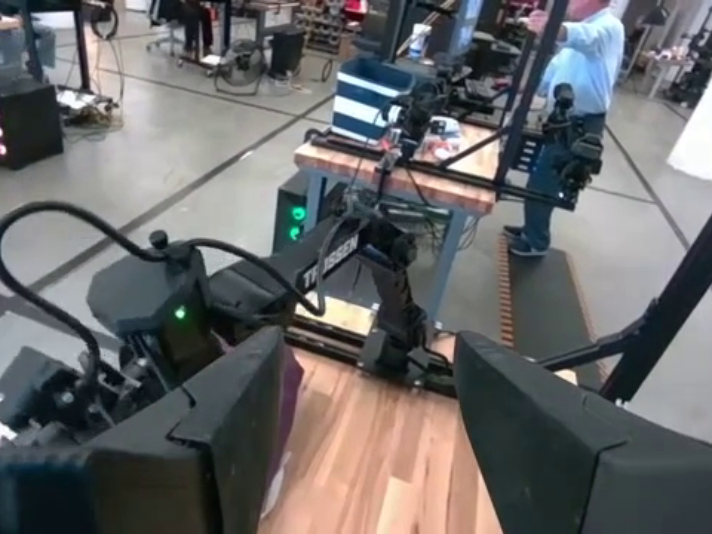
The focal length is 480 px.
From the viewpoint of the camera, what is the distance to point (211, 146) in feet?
13.356

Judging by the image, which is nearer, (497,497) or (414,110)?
(497,497)

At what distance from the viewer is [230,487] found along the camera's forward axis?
71 mm

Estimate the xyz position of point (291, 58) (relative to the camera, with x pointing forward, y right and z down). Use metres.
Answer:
(5.833, -0.793, -2.543)

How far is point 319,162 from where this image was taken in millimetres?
1900

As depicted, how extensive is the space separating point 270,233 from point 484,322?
1380 millimetres

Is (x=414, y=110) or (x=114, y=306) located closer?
(x=114, y=306)

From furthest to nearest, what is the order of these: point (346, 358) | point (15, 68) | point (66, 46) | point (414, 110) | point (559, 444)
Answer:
point (66, 46) → point (15, 68) → point (414, 110) → point (346, 358) → point (559, 444)

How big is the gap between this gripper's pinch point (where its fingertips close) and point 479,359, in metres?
0.024

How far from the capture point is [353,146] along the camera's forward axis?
202.6cm

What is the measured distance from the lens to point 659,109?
711.4cm

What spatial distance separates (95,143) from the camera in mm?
3729

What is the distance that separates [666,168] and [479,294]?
4222 mm

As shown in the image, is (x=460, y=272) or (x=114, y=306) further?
(x=460, y=272)

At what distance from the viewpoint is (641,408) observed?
7.520 feet

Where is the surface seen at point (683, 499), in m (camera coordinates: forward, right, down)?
(0.050, 0.034, 0.024)

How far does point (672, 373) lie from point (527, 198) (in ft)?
4.792

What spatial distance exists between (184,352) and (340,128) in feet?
6.240

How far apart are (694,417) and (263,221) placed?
2546mm

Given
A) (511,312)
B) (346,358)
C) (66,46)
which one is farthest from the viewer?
(66,46)

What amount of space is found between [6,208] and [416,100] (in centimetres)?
249.8

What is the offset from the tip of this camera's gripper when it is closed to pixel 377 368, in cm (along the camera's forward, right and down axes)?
(79.6, 3.5, 17.1)

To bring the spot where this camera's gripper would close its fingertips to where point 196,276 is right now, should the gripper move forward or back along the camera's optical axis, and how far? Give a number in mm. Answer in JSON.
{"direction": "forward", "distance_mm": 236}

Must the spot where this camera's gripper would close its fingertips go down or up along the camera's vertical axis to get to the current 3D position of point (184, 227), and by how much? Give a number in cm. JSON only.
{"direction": "up", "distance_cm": 26.1}

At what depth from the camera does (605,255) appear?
3632 mm

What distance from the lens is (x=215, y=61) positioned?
5.726m

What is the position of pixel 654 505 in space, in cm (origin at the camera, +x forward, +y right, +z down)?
(5.4, 3.3, 2.6)
